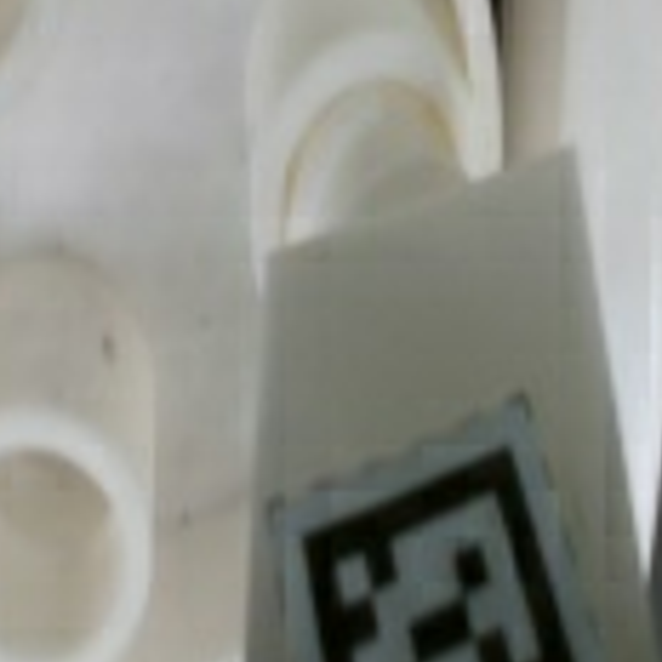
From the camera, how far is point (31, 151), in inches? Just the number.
5.3
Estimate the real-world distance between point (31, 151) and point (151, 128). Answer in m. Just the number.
0.017
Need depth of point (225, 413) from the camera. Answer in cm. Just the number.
15.7
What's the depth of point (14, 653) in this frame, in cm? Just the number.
14.1
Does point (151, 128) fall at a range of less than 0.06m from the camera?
No
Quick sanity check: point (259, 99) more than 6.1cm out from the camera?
Yes
